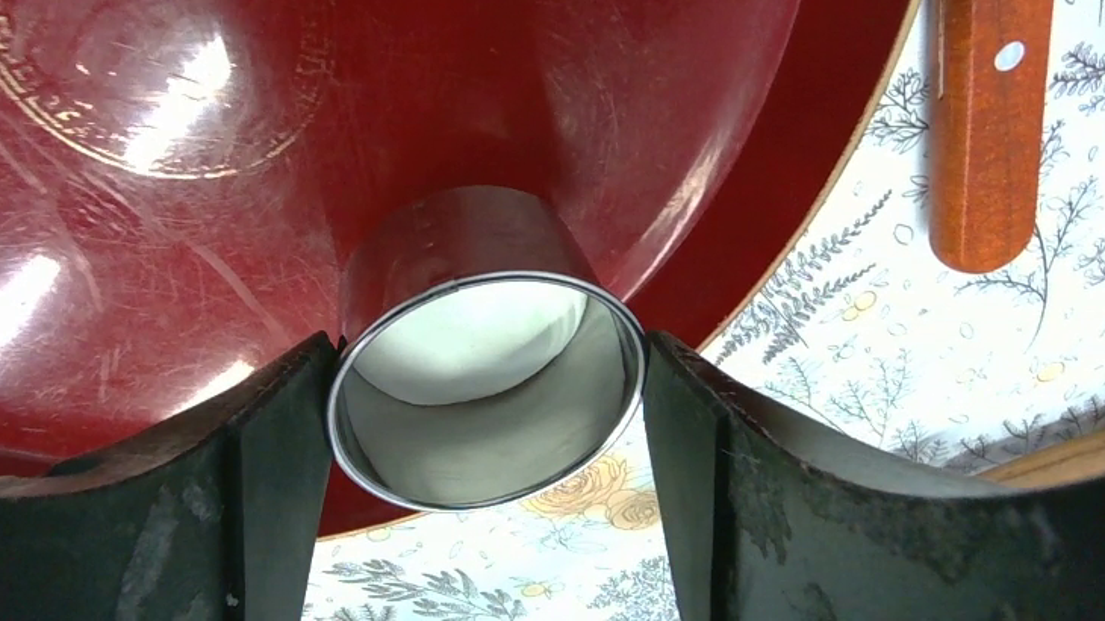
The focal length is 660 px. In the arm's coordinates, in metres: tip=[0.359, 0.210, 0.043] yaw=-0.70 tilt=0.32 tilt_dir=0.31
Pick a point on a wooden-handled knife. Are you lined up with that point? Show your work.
Wooden-handled knife: at (992, 76)
Spot straight below the gripper: (484, 324)
Error right in the image ≈ 0.129 m
Error up in the image ≈ 0.047 m
Image right, in the arm's axes = (cos(yaw), sin(yaw)) = (cos(-0.70), sin(-0.70)) = (0.765, -0.644)
Image up, in the arm's axes = (-sin(yaw), cos(yaw)) = (0.644, 0.765)
Move = error right · image right + error up · image up = 0.129 · (0.765, -0.644) + 0.047 · (0.644, 0.765) = (0.129, -0.047) m
New position = tip + move = (0.359, 0.210) + (0.129, -0.047) = (0.488, 0.163) m
Distance to move = √(0.129² + (-0.047)²) = 0.137 m
Lined up (within 0.02 m)? 0.137 ≥ 0.02, so no
